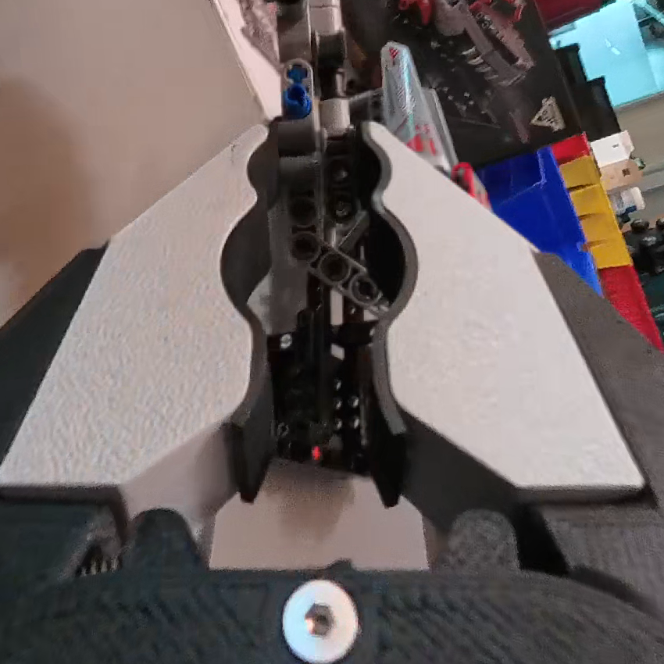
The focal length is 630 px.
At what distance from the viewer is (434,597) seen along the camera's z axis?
0.058 metres

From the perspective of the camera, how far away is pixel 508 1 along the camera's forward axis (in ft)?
1.323

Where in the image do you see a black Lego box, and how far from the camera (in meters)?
(446, 1), 0.410 meters

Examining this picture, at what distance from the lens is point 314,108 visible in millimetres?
129

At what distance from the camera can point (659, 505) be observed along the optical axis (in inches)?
2.69

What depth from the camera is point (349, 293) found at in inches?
5.72

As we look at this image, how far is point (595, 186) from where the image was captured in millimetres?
1915

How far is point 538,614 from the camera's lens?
0.188 feet
